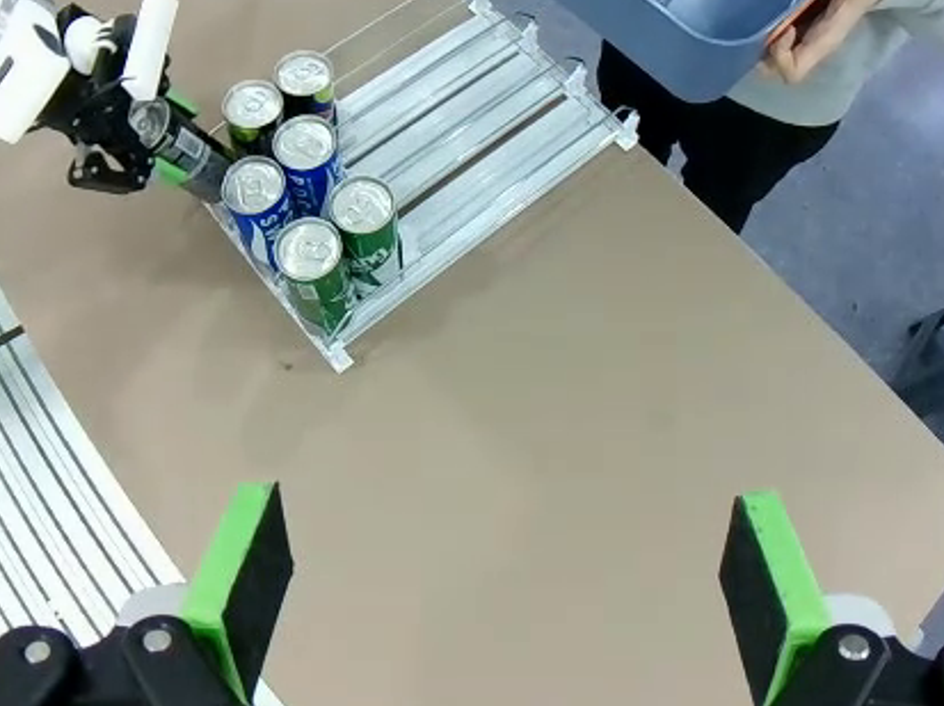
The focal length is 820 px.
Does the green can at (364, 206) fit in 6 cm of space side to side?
Yes.
